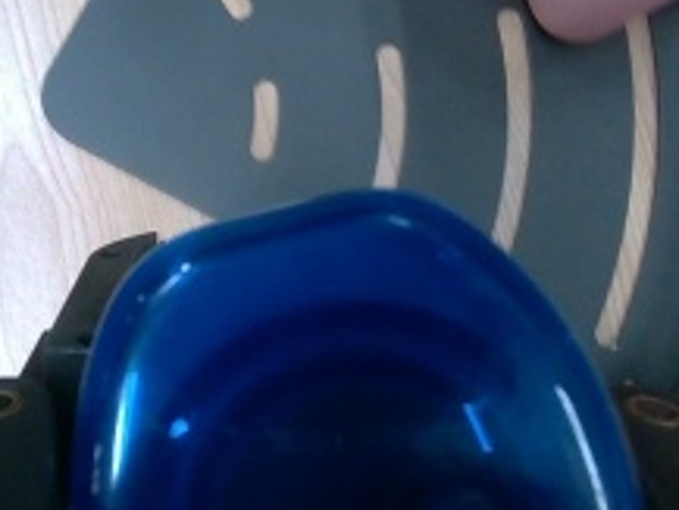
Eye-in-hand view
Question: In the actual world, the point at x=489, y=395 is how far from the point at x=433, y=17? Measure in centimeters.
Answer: 18.1 cm.

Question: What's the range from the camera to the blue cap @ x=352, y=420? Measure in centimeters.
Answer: 6.8 cm.

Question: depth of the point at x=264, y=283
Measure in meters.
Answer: 0.069 m.

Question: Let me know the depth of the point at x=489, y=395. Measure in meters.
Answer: 0.069 m.

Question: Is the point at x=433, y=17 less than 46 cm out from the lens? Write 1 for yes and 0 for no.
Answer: 1

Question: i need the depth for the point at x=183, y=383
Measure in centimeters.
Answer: 6.6 cm.

